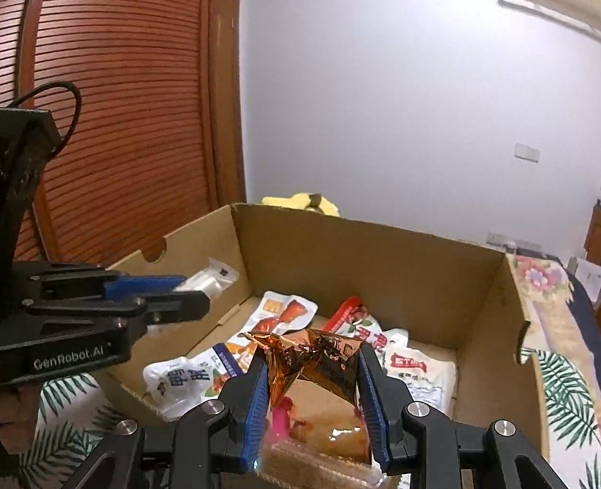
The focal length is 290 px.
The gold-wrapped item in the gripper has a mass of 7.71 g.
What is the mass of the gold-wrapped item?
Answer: 7.71 g
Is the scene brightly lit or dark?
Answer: Bright
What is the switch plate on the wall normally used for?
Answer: Turning lights on and off
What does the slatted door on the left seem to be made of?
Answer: Brown wood
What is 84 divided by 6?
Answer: 14
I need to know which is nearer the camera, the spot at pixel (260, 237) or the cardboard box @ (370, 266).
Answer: The cardboard box @ (370, 266)
